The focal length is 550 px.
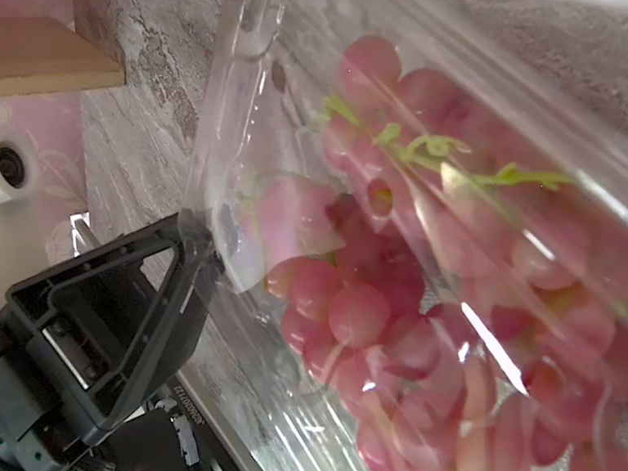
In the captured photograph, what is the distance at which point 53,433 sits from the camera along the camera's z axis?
8.41 inches

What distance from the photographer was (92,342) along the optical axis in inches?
8.80

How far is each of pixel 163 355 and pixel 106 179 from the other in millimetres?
316

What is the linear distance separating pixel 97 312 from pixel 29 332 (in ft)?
0.089

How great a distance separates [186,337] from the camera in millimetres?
263

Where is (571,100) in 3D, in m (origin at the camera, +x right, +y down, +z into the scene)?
(0.073, -0.037, 0.160)

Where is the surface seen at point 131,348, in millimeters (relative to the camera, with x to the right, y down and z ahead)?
(-74, 42, 221)

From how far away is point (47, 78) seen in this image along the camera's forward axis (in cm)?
39.1

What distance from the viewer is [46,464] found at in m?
0.205

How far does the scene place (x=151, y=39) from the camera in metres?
0.374

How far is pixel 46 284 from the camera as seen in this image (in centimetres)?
22.2

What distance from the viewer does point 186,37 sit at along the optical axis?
332 mm

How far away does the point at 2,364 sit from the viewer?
0.207m

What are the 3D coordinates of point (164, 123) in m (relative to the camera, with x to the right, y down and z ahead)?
(-0.108, -0.076, 0.386)

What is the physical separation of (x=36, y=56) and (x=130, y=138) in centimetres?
9.6

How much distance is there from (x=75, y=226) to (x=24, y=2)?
0.786 feet

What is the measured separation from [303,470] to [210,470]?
125 mm
